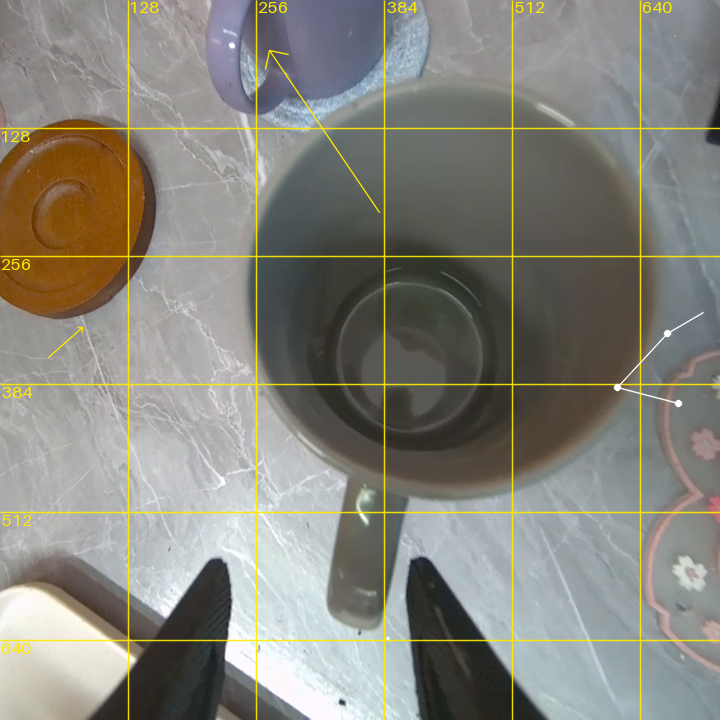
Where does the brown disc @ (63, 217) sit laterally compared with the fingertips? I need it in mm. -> Left by 144 mm.
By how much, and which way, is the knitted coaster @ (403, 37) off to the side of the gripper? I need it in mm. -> Right by 49 mm.
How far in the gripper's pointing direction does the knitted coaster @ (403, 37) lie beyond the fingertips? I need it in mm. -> Approximately 200 mm.
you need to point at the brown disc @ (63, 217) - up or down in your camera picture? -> Up.
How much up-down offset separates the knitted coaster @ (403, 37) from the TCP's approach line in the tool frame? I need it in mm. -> Up by 129 mm.
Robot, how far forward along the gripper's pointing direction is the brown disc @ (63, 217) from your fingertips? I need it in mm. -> Approximately 182 mm.
